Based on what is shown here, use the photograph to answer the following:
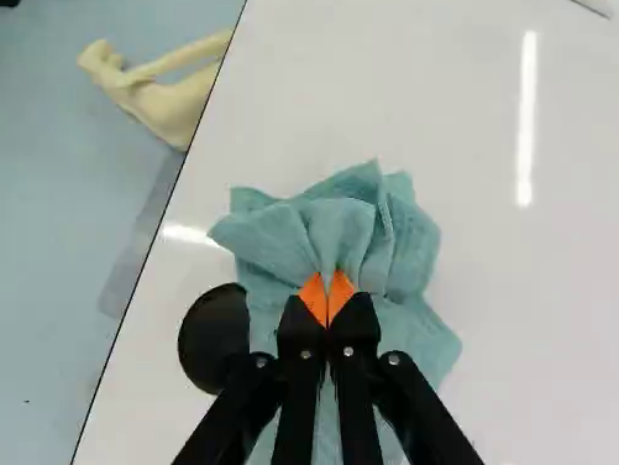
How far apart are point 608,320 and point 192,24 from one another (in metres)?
1.806

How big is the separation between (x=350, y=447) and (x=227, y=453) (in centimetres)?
4.0

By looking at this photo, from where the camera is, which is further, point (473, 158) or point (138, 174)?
point (138, 174)

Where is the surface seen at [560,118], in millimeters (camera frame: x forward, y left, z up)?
(297, -269, 122)

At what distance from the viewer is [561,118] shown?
297 mm

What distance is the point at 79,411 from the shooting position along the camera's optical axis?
934 millimetres

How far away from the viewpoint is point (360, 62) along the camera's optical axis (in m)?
0.337

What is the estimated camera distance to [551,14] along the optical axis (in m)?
0.345

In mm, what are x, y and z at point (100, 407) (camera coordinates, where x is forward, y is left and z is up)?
(241, 167, -140)

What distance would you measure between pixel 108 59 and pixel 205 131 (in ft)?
4.346

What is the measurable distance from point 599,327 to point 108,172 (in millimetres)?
1454

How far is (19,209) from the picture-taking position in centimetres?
117.7

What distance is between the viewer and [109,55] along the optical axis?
4.159 ft

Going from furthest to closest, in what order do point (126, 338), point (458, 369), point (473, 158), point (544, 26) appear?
1. point (544, 26)
2. point (473, 158)
3. point (126, 338)
4. point (458, 369)

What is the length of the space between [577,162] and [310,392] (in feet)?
1.135

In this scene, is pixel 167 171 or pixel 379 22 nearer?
pixel 379 22

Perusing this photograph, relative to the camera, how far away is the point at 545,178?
277 millimetres

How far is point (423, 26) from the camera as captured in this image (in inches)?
13.74

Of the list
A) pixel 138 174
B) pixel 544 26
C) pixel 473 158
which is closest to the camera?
pixel 473 158

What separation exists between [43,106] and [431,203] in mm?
1741

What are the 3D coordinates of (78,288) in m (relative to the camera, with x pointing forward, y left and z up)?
(1.061, 0.801, -0.196)

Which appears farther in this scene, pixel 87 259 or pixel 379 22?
pixel 87 259

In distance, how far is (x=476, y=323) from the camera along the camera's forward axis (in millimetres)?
240
